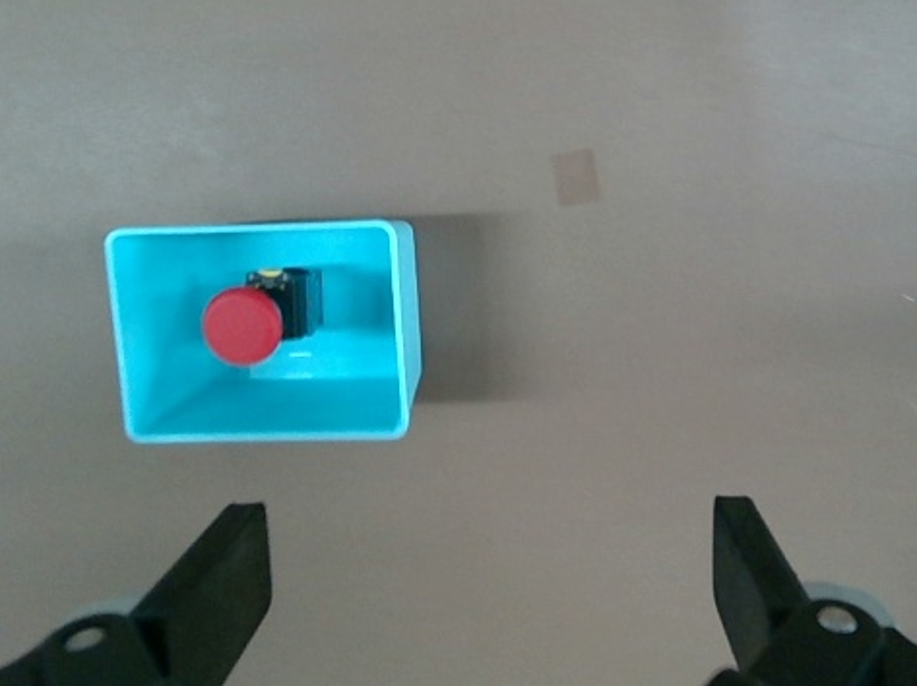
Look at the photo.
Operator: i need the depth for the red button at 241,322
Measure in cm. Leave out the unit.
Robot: 35.4
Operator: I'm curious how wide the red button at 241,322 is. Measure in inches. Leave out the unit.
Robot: 1.5
